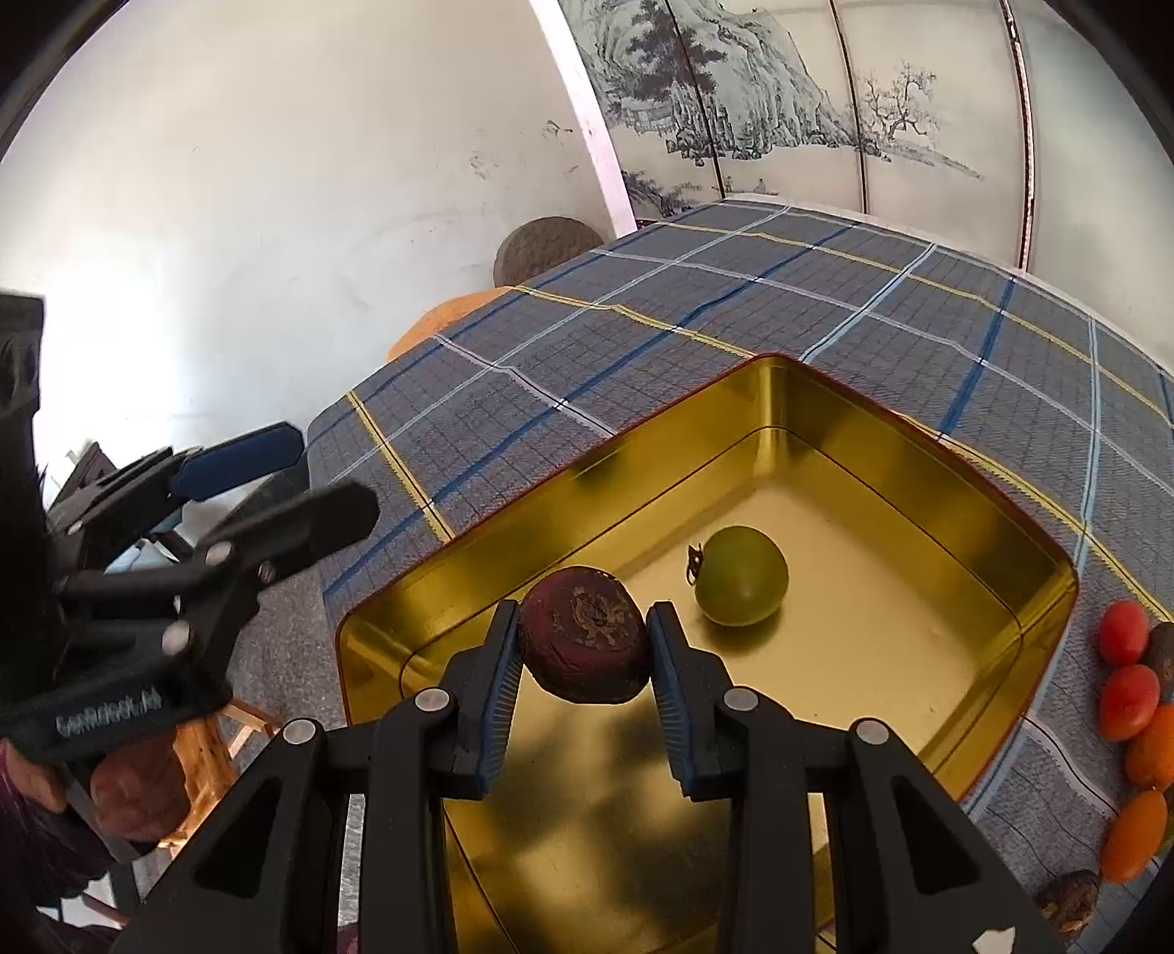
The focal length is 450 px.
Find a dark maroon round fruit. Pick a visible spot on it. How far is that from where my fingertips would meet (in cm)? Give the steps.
Where the fingertips would meet: at (588, 623), depth ≈ 12.9 cm
Dark maroon round fruit: at (585, 643), depth ≈ 10.2 cm
Ahead = object depth - fingertip depth = 10.2 - 12.9 = -2.7 cm
Right of the fingertips ≈ -0.1 cm
Down from the fingertips ≈ -0.3 cm
Total distance = √(ahead² + right² + down²) = √((-2.7)² + (-0.1)² + (-0.3)²) = 2.7 cm
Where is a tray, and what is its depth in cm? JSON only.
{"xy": [927, 607], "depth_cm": 14.0}
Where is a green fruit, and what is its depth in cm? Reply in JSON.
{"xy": [739, 574], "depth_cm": 15.0}
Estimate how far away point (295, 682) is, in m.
1.01
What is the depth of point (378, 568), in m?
0.25
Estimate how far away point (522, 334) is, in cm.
38.8
